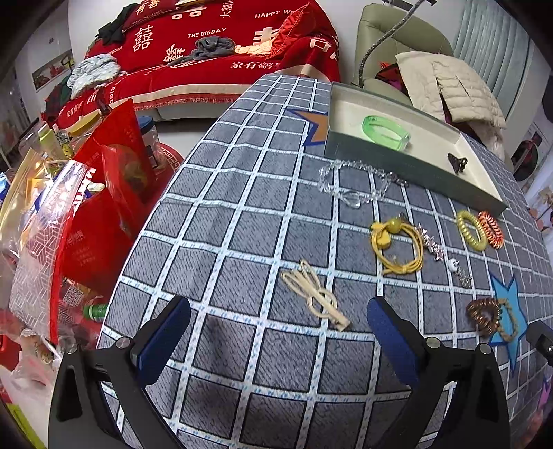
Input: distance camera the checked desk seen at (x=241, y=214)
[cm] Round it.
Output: 17 centimetres
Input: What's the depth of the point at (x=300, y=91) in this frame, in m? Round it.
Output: 0.34 metres
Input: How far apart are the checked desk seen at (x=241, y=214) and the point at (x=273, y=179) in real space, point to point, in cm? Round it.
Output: 5 centimetres
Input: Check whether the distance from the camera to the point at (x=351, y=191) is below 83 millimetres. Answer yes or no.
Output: No
